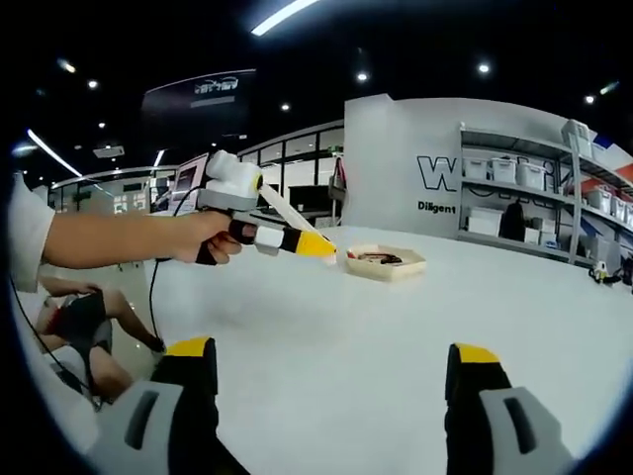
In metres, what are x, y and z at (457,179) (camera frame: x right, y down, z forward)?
(1.614, -0.874, 2.123)

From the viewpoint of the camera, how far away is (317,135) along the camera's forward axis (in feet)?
11.91

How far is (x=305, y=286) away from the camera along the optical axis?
0.39 meters

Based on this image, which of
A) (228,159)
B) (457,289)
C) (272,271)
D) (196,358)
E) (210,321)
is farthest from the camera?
(272,271)

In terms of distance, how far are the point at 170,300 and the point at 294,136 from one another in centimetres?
442.7

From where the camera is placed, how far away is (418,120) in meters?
2.21

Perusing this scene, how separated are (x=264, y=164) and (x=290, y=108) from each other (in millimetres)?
1633

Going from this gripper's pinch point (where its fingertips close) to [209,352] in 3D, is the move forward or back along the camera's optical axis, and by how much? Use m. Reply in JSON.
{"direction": "back", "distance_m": 0.044}

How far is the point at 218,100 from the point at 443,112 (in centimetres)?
267.9

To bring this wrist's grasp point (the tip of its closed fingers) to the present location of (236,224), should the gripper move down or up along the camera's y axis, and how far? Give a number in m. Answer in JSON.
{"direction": "up", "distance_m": 0.085}

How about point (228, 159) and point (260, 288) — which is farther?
point (260, 288)

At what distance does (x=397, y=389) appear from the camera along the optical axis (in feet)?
0.51

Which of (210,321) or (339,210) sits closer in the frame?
(210,321)

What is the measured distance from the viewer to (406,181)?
250.1cm

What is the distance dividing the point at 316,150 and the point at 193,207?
350.9 centimetres

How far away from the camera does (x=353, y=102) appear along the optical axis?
2.53 meters

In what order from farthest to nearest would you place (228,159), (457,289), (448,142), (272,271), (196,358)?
(448,142)
(272,271)
(457,289)
(228,159)
(196,358)

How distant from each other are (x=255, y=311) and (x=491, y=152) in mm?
2792

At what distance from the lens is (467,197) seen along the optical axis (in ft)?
6.82

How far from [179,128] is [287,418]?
3.306 ft

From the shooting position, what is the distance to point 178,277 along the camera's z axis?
384mm

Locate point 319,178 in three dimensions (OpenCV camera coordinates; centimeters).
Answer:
(-13.3, -134.0, 376.3)

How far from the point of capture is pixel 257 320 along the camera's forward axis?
26.8cm

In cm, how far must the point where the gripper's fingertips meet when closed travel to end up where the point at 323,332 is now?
13.2

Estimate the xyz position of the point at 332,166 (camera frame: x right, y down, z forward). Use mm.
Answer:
(104, -1508, 3576)

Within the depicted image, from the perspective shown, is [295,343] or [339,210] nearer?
[295,343]

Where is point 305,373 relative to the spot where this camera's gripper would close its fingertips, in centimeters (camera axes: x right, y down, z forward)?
(-3.3, 6.6, 5.2)
